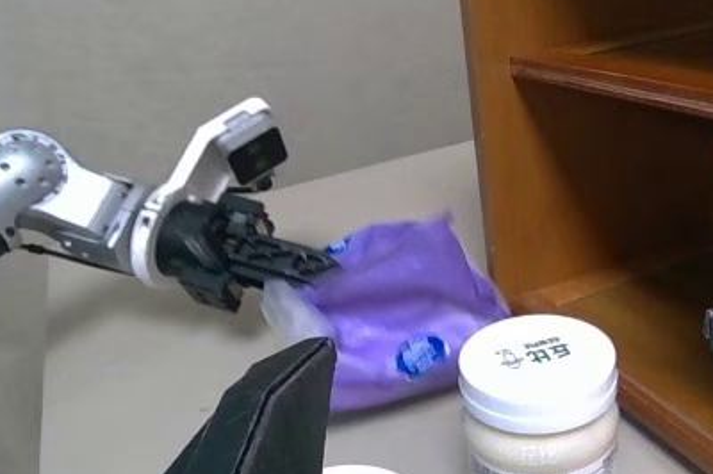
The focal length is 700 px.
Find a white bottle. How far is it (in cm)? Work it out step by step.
Location: (539, 373)
Edges: (469, 451), (614, 451)
Span in the image = 614 - 469 = 145 px
Physical span ≈ 4.8 cm
Depth = focal length * physical span / span in the image = 700 * 4.8 / 145 = 23.2 cm
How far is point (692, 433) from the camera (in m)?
0.289
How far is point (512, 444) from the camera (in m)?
0.225
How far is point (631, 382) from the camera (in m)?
0.324
